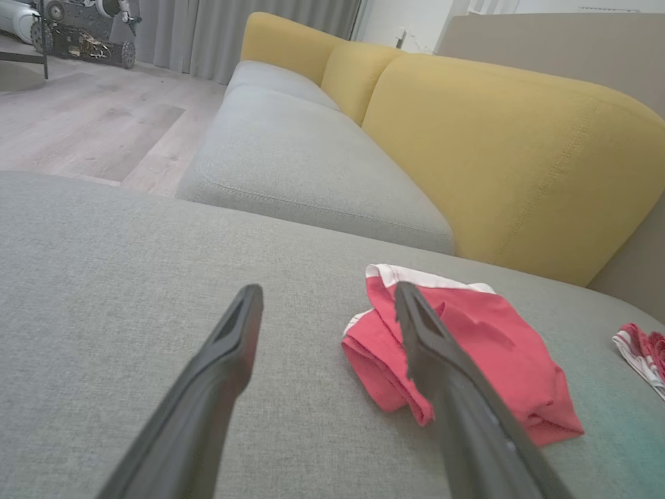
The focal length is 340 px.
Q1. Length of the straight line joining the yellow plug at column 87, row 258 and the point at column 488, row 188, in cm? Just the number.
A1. not in this picture

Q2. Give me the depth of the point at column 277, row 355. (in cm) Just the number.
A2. 23.5

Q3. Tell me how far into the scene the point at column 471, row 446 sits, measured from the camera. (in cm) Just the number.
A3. 6.0

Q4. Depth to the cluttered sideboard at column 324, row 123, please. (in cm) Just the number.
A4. not in this picture

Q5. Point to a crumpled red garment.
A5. column 500, row 354

